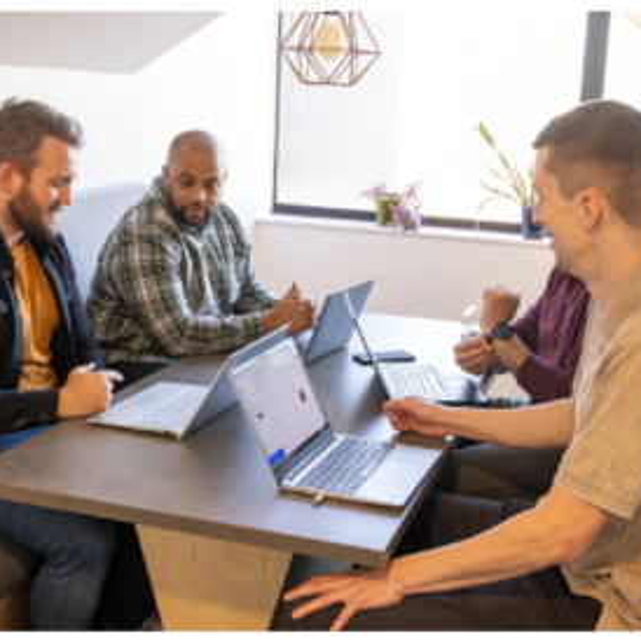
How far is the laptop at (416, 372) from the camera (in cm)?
216.8
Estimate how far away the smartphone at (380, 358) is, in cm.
239.1
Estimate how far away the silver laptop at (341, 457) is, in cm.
158.0
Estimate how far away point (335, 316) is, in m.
2.31
